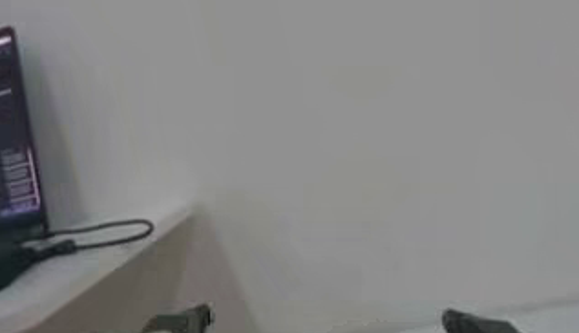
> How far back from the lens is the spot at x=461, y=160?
Somewhere near 660 mm.
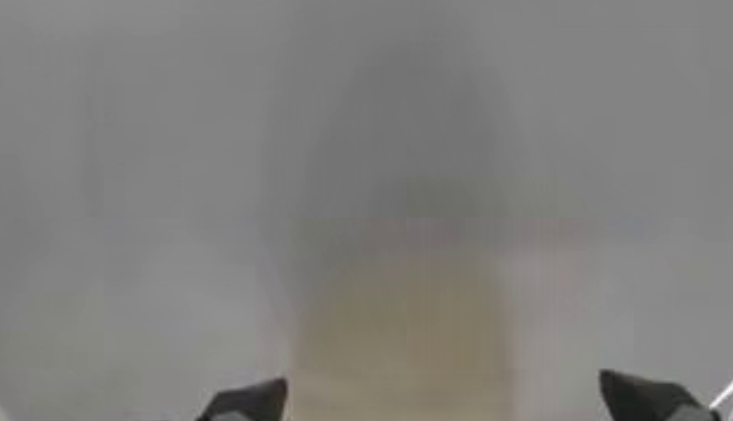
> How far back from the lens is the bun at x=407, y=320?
Somewhere near 280 mm.
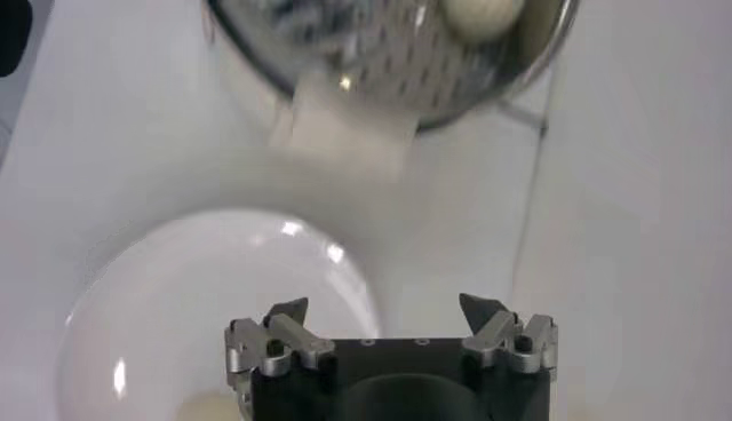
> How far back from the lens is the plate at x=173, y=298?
Somewhere near 380 mm.
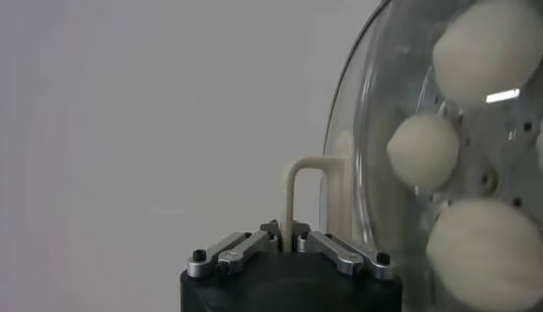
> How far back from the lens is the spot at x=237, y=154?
Somewhere near 526 mm.
